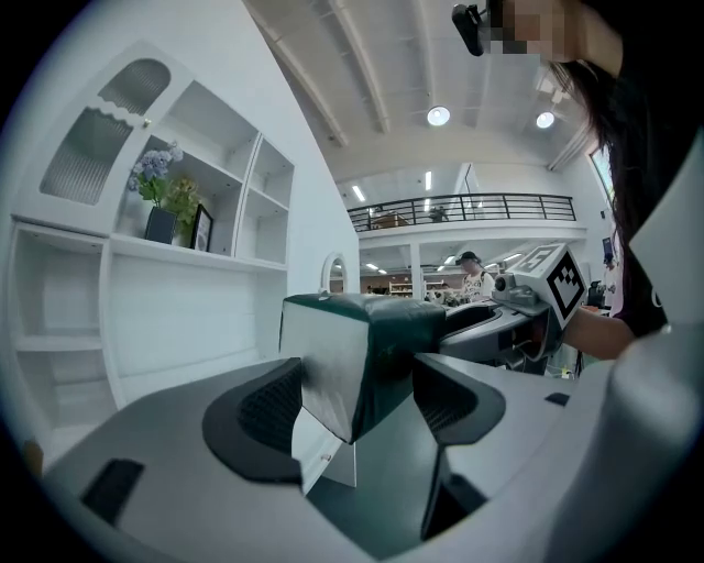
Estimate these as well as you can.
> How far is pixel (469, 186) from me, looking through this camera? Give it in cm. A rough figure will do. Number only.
472
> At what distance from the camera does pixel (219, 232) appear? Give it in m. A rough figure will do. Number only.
0.58
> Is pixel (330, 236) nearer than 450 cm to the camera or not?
yes
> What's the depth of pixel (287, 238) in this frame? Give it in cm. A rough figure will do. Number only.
81
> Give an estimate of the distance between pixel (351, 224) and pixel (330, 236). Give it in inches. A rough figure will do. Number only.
33
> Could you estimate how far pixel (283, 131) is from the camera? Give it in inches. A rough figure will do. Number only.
41
